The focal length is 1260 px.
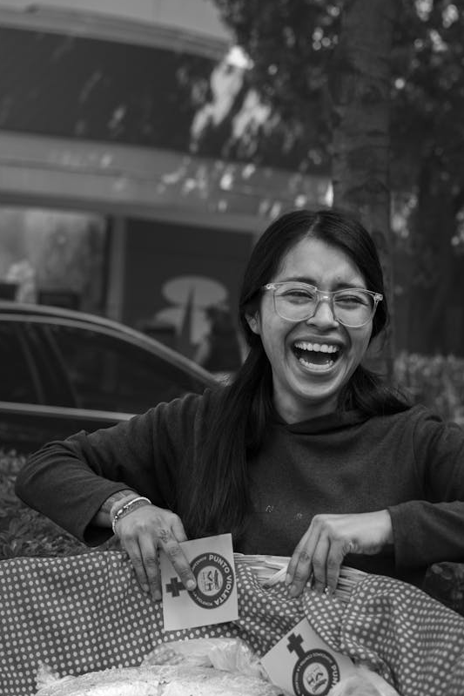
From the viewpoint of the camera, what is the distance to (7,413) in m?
7.07

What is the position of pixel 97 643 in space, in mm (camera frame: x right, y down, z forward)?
(-289, 636, 2705)

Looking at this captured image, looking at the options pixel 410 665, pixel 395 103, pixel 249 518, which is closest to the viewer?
pixel 410 665

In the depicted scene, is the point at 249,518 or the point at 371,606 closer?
the point at 371,606

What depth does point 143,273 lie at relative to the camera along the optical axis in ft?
66.0

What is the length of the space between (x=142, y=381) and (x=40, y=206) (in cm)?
1172

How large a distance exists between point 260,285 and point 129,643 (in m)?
0.90

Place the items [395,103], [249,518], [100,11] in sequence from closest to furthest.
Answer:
[249,518] → [395,103] → [100,11]

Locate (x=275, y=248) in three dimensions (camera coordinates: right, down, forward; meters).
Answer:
(0.10, -0.24, 3.02)

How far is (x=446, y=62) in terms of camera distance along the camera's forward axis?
14.2 metres

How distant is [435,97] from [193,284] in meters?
6.66

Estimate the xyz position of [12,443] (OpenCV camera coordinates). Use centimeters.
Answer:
(-121, 53, 696)

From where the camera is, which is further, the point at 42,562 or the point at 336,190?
the point at 336,190

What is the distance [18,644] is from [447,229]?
1438 cm

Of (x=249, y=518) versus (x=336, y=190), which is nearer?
(x=249, y=518)

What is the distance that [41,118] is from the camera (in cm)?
1758

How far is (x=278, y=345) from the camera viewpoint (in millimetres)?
2966

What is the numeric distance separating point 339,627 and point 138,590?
1.55 feet

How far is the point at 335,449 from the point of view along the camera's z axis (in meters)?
2.95

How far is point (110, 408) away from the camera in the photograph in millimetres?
7276

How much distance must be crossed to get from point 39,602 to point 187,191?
1577 centimetres

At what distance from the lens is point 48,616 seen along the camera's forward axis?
2693 millimetres

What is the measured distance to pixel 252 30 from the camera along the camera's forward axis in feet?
50.0
